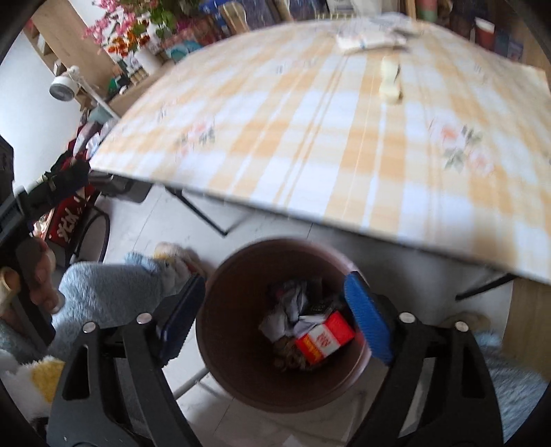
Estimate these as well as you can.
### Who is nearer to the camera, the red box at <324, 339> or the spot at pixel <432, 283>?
the red box at <324, 339>

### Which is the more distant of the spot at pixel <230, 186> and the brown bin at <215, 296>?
the brown bin at <215, 296>

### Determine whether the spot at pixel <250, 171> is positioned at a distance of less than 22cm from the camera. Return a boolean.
true

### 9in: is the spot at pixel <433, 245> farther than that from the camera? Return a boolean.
false

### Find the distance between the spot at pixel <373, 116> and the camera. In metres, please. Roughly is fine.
about 0.16m

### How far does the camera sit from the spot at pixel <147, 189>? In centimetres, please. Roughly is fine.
about 104cm

